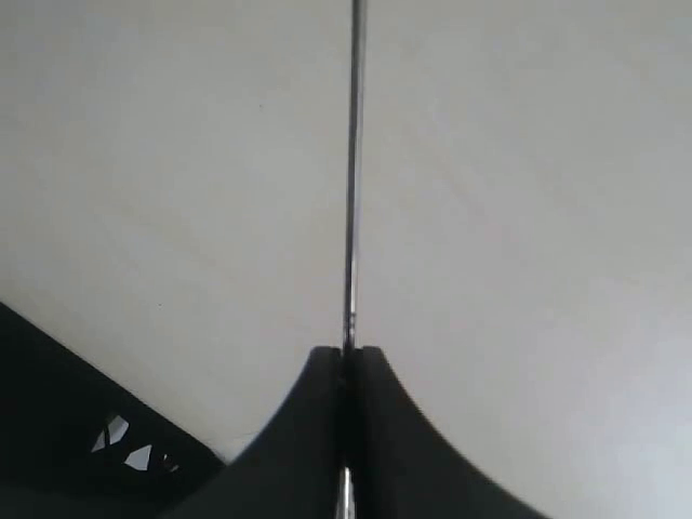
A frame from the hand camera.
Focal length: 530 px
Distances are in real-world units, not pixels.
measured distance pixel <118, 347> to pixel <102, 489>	3.2 in
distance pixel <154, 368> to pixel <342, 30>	7.0 in
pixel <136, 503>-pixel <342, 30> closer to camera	pixel <342, 30>
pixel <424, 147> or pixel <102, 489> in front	pixel <424, 147>
